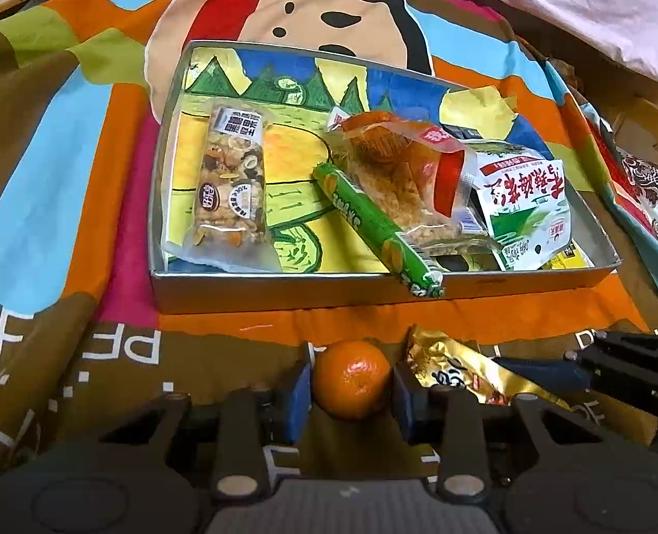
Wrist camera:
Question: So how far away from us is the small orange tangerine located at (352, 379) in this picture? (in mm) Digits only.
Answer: 136

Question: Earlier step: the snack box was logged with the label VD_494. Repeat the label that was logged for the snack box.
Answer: VD_494

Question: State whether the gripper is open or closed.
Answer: The gripper is open, with its jaws apart on either side of the orange fruit.

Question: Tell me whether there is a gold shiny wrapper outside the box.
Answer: Yes, there is.

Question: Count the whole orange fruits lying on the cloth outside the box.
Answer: One

